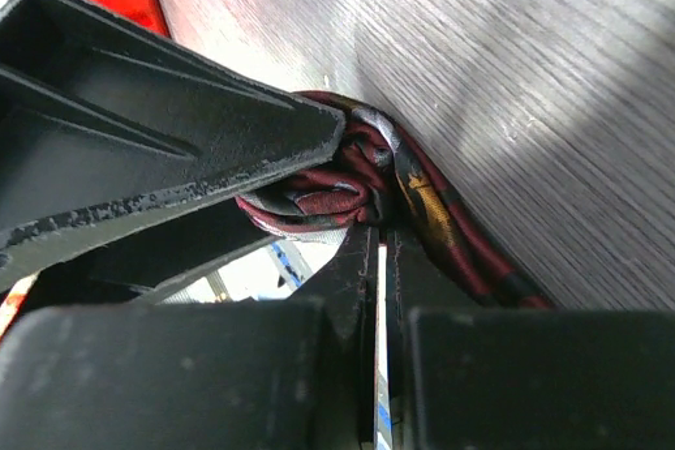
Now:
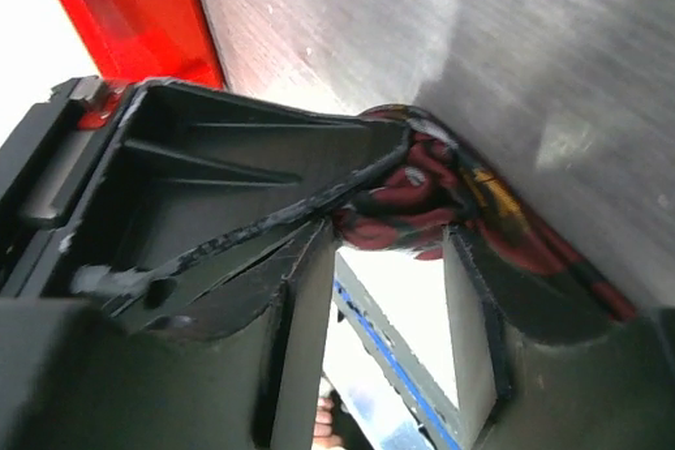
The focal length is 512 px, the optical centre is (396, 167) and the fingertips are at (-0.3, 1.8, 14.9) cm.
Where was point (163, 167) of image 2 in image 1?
[29, 99]
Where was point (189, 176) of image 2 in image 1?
[63, 117]
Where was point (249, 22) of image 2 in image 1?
out of view
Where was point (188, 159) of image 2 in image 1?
[61, 100]
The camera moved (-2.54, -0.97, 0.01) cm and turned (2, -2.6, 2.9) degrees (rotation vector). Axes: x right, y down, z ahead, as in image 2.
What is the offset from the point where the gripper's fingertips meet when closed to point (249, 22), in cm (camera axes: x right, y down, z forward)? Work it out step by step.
Same point in image 1: out of view, so can't triangulate
Estimated depth ≈ 26.7 cm
Right of the camera = (x - centre x) × depth / focal length = (249 - 396) × 26.7 / 512 = -7.7 cm
Down from the camera = (y - centre y) × depth / focal length = (22 - 167) × 26.7 / 512 = -7.6 cm
Offset = (right, down, depth) - fingertips = (-7.7, -7.6, 26.7) - (-0.3, 1.8, 14.9) = (-7.4, -9.4, 11.8) cm
Would the fingertips close on that exact spot? no
